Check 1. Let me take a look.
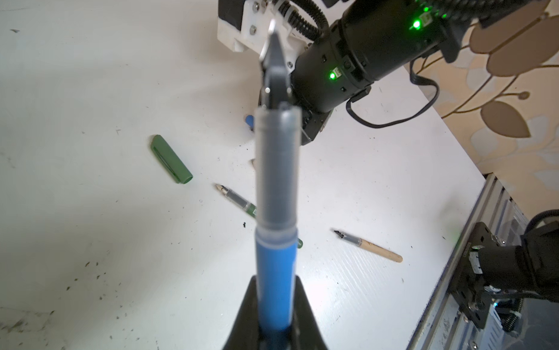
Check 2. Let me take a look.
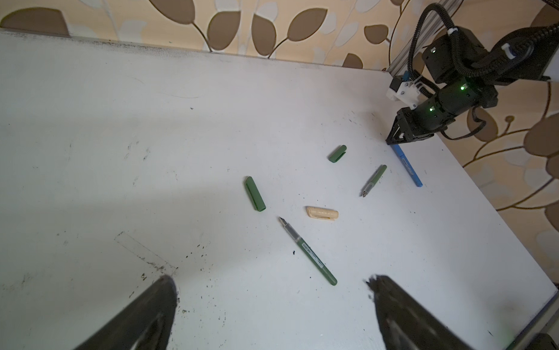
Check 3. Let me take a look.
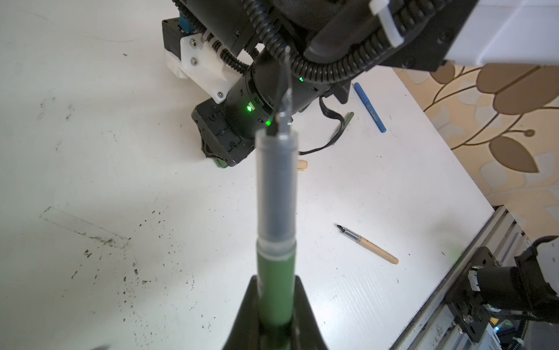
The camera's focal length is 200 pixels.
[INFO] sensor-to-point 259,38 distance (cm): 12
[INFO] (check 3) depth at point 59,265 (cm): 19
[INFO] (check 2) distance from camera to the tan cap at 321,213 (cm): 35
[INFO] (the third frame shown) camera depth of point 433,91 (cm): 63
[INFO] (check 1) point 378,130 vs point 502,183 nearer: point 378,130
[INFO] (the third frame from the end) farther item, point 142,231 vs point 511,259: point 511,259
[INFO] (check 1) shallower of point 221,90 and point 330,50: point 330,50
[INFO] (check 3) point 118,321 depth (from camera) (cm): 19
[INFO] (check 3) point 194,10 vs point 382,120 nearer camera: point 194,10
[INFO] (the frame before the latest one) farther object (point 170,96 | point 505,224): point 505,224
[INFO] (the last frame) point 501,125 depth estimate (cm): 54
